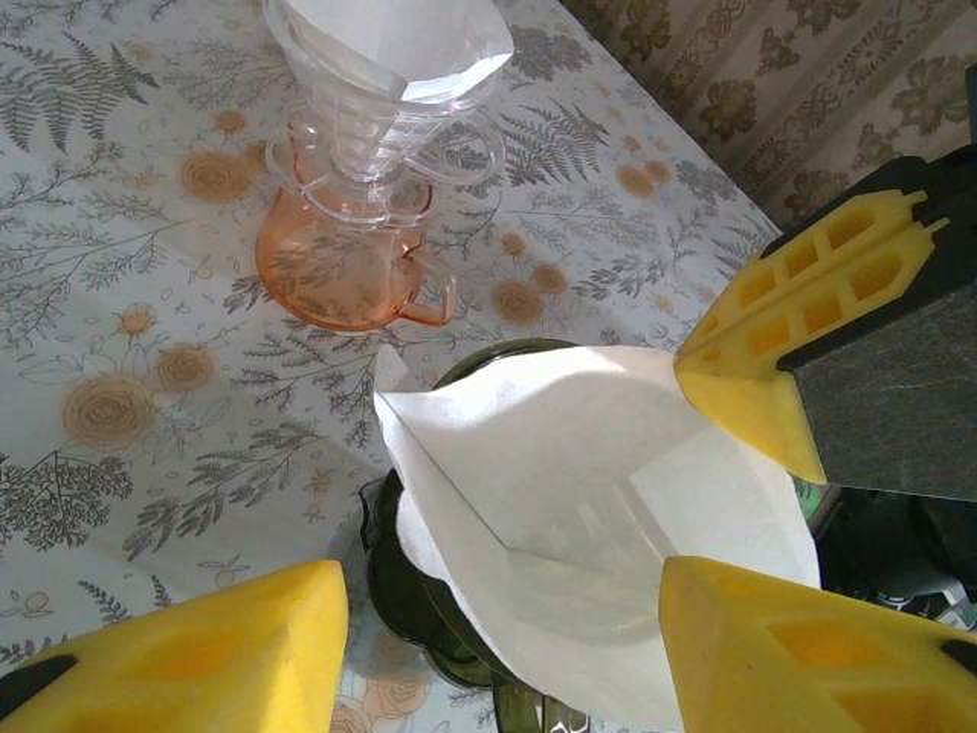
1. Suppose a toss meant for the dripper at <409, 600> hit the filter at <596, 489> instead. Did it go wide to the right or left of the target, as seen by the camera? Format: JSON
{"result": "right"}
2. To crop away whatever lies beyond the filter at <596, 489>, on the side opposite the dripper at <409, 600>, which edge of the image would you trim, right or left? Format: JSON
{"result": "right"}
